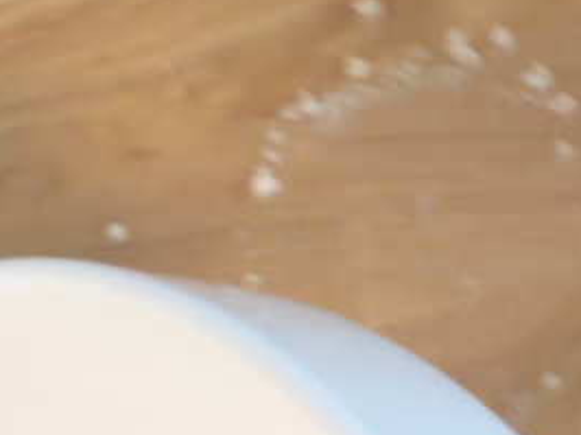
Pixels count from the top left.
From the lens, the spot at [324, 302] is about 272 mm away.
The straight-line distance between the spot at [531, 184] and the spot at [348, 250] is 40 mm.
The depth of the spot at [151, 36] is 300 mm.
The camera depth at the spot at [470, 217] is 261 mm.
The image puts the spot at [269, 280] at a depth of 279 mm.
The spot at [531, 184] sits 256 mm from the camera.
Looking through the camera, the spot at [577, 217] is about 251 mm away.
